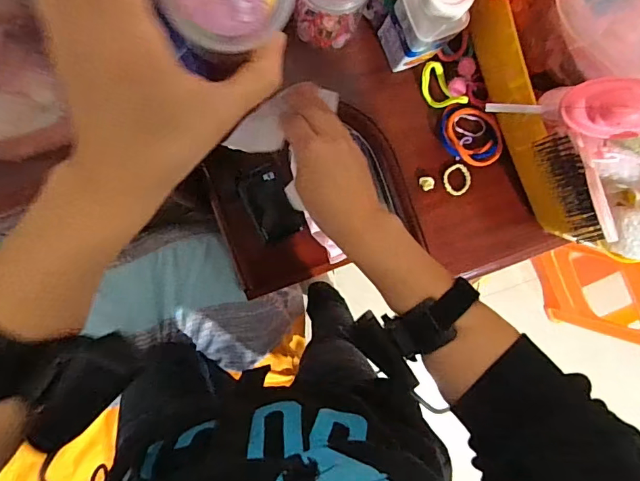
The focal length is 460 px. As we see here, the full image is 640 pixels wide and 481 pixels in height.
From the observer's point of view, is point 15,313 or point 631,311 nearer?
point 15,313

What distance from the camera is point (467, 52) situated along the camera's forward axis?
1.476 ft

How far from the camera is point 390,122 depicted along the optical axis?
0.47 meters

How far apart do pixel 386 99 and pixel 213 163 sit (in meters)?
0.32

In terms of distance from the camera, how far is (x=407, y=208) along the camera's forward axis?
483 mm

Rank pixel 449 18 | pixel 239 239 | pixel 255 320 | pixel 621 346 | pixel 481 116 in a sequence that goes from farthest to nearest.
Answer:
pixel 621 346 > pixel 255 320 > pixel 239 239 > pixel 481 116 > pixel 449 18

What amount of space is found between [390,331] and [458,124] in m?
0.23

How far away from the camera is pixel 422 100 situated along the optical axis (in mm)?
459

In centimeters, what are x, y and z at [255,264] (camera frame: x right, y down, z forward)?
(-10.0, 3.5, 71.0)

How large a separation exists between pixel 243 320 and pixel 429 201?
0.46 metres

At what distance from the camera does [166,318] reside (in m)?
0.83

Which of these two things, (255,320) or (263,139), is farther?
(255,320)

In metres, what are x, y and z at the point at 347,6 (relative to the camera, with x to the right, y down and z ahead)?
(0.022, -0.185, 0.347)

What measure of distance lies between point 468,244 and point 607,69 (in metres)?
0.23

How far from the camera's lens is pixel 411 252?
1.246 feet

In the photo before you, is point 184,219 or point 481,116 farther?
point 184,219

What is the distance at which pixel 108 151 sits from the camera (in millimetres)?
221

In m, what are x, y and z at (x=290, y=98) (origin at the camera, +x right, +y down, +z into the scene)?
(-0.029, -0.141, 0.444)

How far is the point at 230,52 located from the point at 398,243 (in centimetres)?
21.8

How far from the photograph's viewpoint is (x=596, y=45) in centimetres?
30.2

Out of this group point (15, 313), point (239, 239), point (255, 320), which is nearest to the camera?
point (15, 313)

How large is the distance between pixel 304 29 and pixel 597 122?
0.925ft

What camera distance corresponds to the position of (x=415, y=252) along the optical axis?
379 mm
